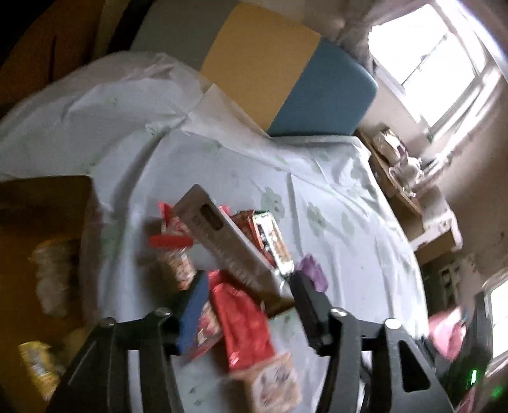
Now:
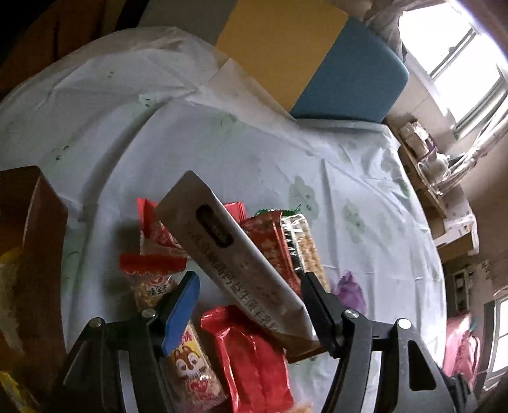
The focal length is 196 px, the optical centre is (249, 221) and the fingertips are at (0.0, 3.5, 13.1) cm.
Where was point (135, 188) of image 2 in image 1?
[154, 196]
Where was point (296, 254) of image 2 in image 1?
[265, 238]
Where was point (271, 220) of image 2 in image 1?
[246, 216]
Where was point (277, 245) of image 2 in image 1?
[250, 231]
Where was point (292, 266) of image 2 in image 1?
[262, 245]
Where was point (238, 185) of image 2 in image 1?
[224, 194]
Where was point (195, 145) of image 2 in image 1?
[193, 166]
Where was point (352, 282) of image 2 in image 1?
[313, 261]
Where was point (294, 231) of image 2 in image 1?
[264, 224]
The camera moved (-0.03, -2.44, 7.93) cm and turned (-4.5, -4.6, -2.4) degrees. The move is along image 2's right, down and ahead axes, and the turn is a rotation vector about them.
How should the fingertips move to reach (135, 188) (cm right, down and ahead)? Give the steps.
Match in image 1: (154, 196)
Lens distortion: too large to triangulate
Estimated depth ≈ 14.5 cm
Right of the camera ≈ -9.7 cm
Down from the camera ≈ -2.8 cm
Offset = (right, down, depth) - fingertips = (-9.7, -2.8, 14.5) - (0.0, 3.5, 13.1) = (-9.7, -6.3, 1.4) cm
Would the fingertips close on that exact spot? no
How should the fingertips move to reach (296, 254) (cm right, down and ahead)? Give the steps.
Match in image 1: (265, 238)
Lens distortion: small
Corrected for the turn = (265, 238) rotated by (4.5, 4.6, 2.4) degrees = (280, 224)
Parallax in y = 224 - 254 = -30 px
Pixels from centre = 224 - 221 = 3 px
Depth = (focal length · move down - pixels from centre · move ahead) / parallax = (196 · (-2.44) - 3 · 7.93) / (-30) = (-478.24 - 23.79) / (-30) = -502.03 / (-30) = 16.7 cm
Right of the camera = (x - centre x) · depth / focal length = (296 - 249) · 16.7 / 196 = 4.0 cm
Down from the camera = (y - centre y) · depth / focal length = (254 - 221) · 16.7 / 196 = 2.8 cm
Offset = (right, down, depth) - fingertips = (4.0, 2.8, 16.7) - (0.0, 3.5, 13.1) = (4.0, -0.7, 3.6) cm
Would the fingertips close on that exact spot? no
